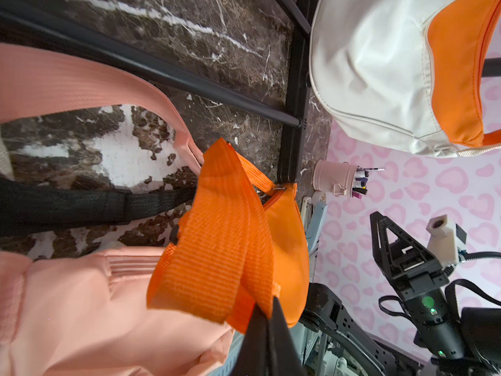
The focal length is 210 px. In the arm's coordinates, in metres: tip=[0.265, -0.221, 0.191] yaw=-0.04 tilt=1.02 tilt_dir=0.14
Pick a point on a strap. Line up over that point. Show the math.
Strap: pixel (42, 209)
Spot straight below the gripper: (102, 217)
Offset right in the image ≈ -0.033 m
Offset up in the image ≈ 0.021 m
Image right, in the arm's axes = (cos(yaw), sin(yaw)) = (cos(-0.04), sin(-0.04)) = (0.999, -0.040)
Image up, in the arm's axes = (-sin(yaw), cos(yaw)) = (0.040, 0.999)
Move = offset right × image right + offset up × image up = -0.033 × (0.999, -0.040) + 0.021 × (0.040, 0.999) = (-0.032, 0.022) m
New position = tip + move = (0.265, -0.221) + (-0.032, 0.022) = (0.233, -0.199) m
Length of the move = √((-0.032)² + 0.022²) = 0.039 m
Lined up before the move (within 0.02 m)? 0.039 ≥ 0.02, so no
